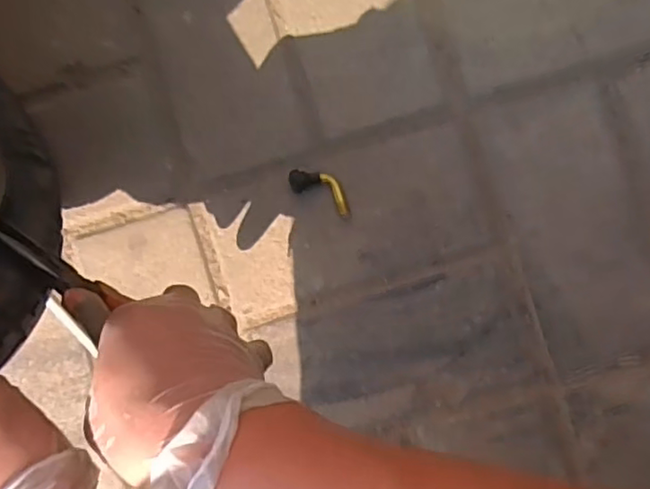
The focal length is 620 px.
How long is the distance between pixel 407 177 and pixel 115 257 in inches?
8.44

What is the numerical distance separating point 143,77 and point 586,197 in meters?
0.32

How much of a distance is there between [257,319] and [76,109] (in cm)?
19.8

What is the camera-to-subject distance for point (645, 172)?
16.43 inches

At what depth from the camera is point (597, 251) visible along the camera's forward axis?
0.42 m

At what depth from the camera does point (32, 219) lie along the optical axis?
36.3 centimetres

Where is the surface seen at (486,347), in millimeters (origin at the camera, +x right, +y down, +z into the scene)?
(112, 71, 430)

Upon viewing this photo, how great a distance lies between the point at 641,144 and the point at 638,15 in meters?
0.09

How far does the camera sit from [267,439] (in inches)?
8.70

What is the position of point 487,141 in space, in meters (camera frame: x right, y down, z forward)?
(0.112, -0.071, 0.426)

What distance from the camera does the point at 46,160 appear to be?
0.41 meters

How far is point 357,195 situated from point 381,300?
0.07 m

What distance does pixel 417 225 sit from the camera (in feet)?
1.42

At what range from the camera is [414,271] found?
433 millimetres

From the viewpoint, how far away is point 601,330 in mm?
422

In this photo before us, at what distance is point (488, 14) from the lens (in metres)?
0.42

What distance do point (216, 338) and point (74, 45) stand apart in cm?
27.8

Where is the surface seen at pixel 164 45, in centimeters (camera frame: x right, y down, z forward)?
(-11.5, -14.3, 44.5)
